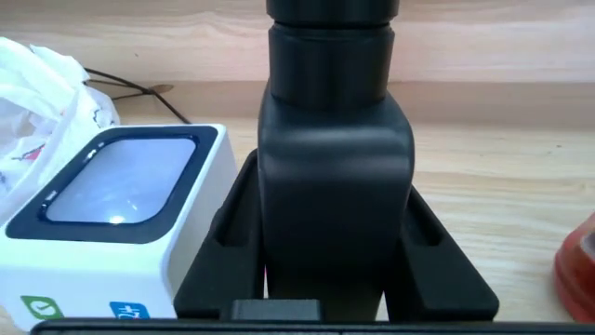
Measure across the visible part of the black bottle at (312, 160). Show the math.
Physical size ~ 3.5 cm
Edges: (257, 160), (414, 160)
Apparent size = 414 - 257 = 157 px
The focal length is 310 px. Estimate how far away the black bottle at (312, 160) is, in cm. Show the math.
Depth = focal length * physical size / apparent size = 310 * 3.5 / 157 = 6.9 cm
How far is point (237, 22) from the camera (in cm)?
43.5
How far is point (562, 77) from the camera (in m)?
0.371
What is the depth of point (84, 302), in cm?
13.5
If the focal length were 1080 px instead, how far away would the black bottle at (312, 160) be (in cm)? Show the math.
Depth = focal length * physical size / apparent size = 1080 * 3.5 / 157 = 24.1 cm
